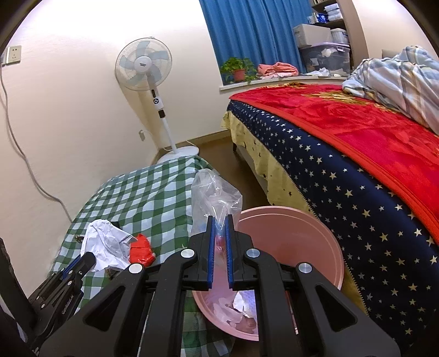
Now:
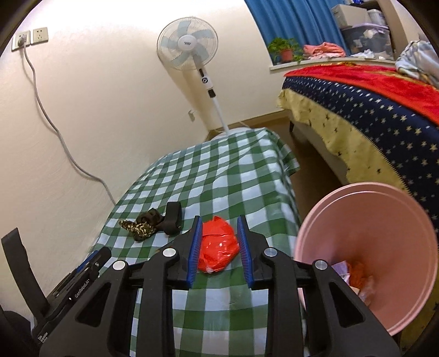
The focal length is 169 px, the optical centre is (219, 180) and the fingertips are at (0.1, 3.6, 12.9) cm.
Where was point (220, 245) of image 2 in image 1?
[140, 254]
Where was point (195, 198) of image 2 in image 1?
[130, 219]
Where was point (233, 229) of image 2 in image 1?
[150, 243]
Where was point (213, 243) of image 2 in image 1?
[136, 253]
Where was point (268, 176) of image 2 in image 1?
[183, 202]
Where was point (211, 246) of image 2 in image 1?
[134, 255]
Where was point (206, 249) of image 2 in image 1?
[131, 257]
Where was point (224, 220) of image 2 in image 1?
[145, 237]
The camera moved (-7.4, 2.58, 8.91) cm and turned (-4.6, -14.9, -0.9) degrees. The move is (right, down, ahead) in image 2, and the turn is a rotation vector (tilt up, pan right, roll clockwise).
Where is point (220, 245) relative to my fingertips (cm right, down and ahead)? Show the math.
Same point in image 1: (140, 254)
Lens distortion: too large to triangulate
Depth by eye ≈ 20.9 cm
Right of the camera ≈ 0.2 cm
Down from the camera ≈ 8.4 cm
From the fingertips = (right, down, depth) - fingertips = (0.2, 8.4, 20.9) - (0.1, 3.6, 12.9) = (0.1, 4.8, 8.0) cm
Would closing now pinch that exact spot? no
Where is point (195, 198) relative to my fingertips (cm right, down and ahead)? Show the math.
Same point in image 1: (130, 219)
Lens distortion: too large to triangulate
Depth by eye ≈ 34.8 cm
Right of the camera = (x - centre x) * depth / focal length = (195 - 219) * 34.8 / 169 = -4.9 cm
Down from the camera = (y - centre y) * depth / focal length = (198 - 180) * 34.8 / 169 = 3.7 cm
From the fingertips = (right, down, depth) - fingertips = (-4.9, 3.7, 34.8) - (0.1, 3.6, 12.9) = (-5.0, 0.1, 21.9) cm
Would closing now pinch that exact spot? no
